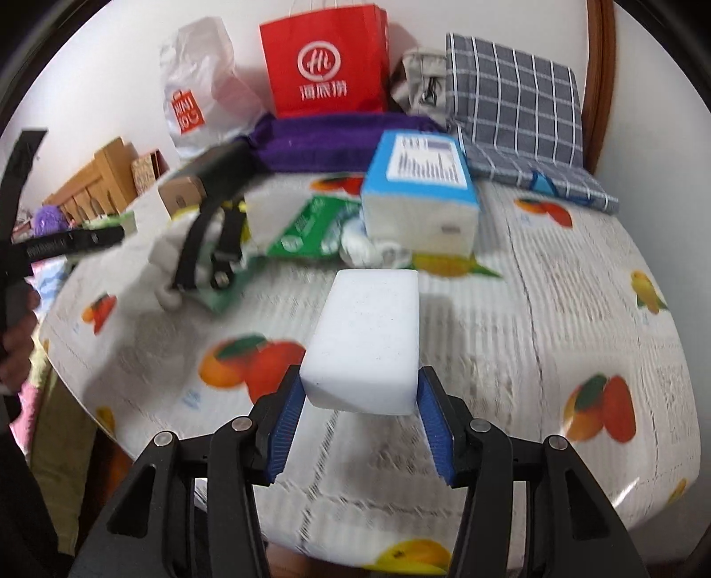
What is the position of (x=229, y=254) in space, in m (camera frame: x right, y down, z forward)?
(-0.111, -0.040, 0.207)

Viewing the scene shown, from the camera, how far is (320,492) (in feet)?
0.384

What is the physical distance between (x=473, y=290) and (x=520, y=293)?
0.042 metres

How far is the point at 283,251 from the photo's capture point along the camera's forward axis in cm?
20.4

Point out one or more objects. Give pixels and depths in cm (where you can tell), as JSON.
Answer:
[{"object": "green wipes pack", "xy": [311, 227], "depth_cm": 22.7}, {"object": "white sponge block", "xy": [369, 343], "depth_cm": 11.3}, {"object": "purple towel", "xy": [338, 138], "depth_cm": 42.1}, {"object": "red paper bag", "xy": [325, 62]}, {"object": "checked cloth bag", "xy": [516, 98], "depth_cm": 30.6}, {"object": "blue tissue pack", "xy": [422, 187], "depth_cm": 18.7}]

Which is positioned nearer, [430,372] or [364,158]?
[430,372]

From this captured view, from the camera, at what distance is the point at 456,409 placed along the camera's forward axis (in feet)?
0.269

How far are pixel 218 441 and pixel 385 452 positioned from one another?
0.094 m

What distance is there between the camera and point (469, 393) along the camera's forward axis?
146 mm

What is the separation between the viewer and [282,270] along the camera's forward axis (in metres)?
0.220

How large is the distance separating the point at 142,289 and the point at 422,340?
28.2 cm

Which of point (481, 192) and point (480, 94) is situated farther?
point (480, 94)

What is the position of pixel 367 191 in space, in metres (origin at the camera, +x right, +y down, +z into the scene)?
(0.004, -0.081, 0.189)

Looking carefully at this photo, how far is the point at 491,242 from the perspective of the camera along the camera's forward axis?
0.751ft

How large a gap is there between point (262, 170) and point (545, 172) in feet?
1.330

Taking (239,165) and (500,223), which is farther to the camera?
(239,165)

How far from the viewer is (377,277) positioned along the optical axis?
0.142 metres

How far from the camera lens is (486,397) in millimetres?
143
